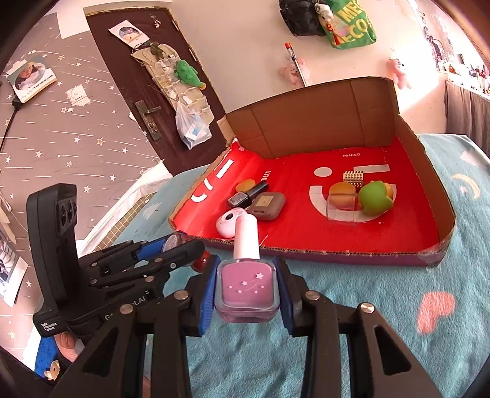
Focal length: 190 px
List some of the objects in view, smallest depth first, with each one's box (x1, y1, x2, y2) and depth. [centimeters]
1. green plush toy: [358, 181, 393, 215]; 17.6 cm
2. clear plastic container: [327, 194, 357, 223]; 22.3 cm
3. brown square case: [248, 192, 285, 220]; 26.5 cm
4. pink white round object: [216, 208, 247, 239]; 27.0 cm
5. black nail polish bottle: [227, 181, 268, 208]; 30.8 cm
6. red cardboard box: [169, 77, 455, 266]; 36.0 cm
7. green plush toy: [175, 60, 206, 90]; 91.5 cm
8. white plastic bag: [176, 101, 212, 149]; 100.1 cm

